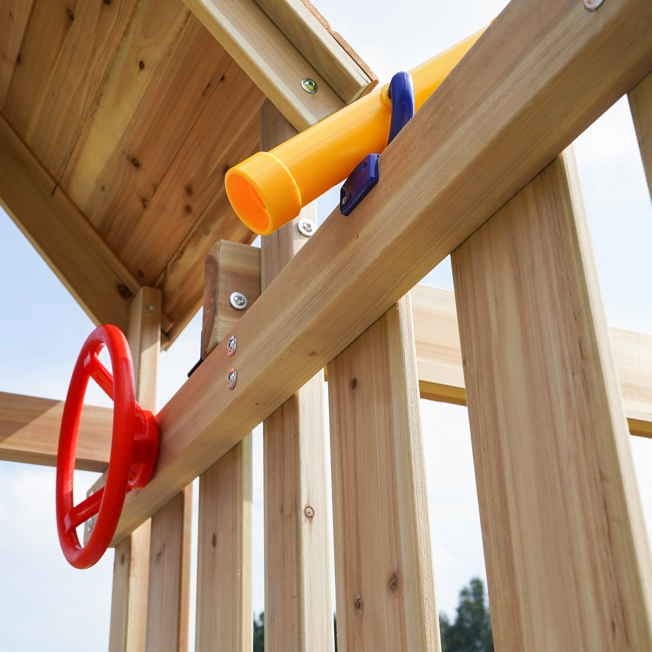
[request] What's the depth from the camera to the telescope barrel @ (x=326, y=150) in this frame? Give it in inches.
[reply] approx. 37.9 in
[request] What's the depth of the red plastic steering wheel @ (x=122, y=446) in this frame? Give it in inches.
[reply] approx. 48.5 in
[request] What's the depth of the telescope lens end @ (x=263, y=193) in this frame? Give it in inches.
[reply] approx. 36.6 in
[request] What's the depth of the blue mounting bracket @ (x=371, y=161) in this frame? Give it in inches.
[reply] approx. 36.9 in
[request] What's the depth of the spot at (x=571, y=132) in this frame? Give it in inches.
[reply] approx. 31.8 in
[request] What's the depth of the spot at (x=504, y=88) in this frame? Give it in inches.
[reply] approx. 31.8 in
